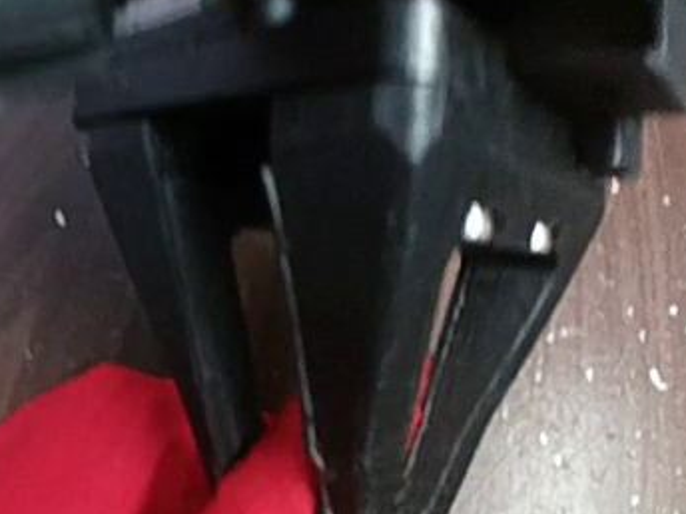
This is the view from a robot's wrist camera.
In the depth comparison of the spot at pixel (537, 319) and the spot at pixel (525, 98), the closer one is the spot at pixel (525, 98).
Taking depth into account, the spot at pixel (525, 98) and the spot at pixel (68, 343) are 4.4 inches apart.
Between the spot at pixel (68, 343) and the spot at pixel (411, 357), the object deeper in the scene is the spot at pixel (68, 343).
